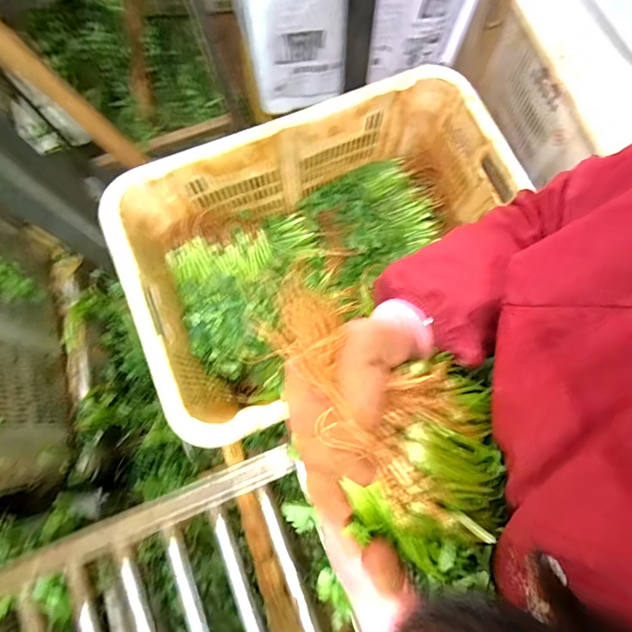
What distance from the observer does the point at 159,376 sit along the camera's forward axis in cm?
56.7

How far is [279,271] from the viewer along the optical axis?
877mm

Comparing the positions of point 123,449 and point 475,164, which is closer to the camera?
point 475,164

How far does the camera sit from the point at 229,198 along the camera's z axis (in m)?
0.81

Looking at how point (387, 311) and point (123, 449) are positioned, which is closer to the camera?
point (387, 311)

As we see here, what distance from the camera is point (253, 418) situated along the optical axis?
545 mm

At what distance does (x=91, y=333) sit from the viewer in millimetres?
1095

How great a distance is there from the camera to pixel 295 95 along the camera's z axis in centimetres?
89.4

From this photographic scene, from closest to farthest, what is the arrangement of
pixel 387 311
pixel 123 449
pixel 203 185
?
1. pixel 387 311
2. pixel 203 185
3. pixel 123 449

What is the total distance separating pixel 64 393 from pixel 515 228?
3.354 ft

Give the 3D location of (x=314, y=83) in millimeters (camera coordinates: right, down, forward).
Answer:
(-3, -538, 868)

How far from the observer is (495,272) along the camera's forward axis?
0.969 ft

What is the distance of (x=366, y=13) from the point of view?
738 mm

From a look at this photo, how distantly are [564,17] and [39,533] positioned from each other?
1296mm

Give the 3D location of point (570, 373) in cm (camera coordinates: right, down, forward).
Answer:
(13.2, 3.0, 19.4)

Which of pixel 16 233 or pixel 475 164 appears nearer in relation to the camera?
pixel 475 164

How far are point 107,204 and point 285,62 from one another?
490 millimetres

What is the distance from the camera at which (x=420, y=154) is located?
2.916ft

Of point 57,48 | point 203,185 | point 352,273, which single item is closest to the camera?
point 203,185

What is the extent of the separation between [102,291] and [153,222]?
1.508 ft

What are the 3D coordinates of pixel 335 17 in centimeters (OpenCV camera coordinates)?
(3.8, -58.5, 73.5)

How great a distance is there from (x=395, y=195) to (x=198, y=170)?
0.45 meters

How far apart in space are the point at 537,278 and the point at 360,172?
75.7 cm
